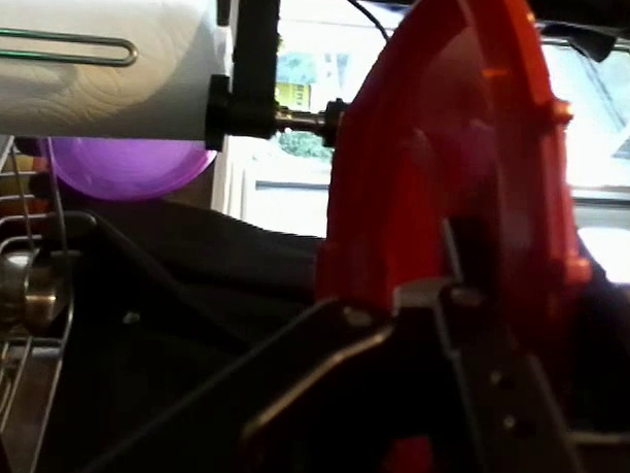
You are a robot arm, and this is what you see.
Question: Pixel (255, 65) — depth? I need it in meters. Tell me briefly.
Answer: Pixel (255, 65) lies at roughly 0.420 m from the camera.

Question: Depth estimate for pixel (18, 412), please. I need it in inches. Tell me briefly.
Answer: Measured from the camera, pixel (18, 412) is 31.5 in away.

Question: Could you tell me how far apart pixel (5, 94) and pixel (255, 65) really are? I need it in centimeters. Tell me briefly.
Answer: The actual distance between pixel (5, 94) and pixel (255, 65) is close to 13.8 cm.

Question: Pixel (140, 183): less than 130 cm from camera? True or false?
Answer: True.

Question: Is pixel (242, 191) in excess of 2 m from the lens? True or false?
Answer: False.

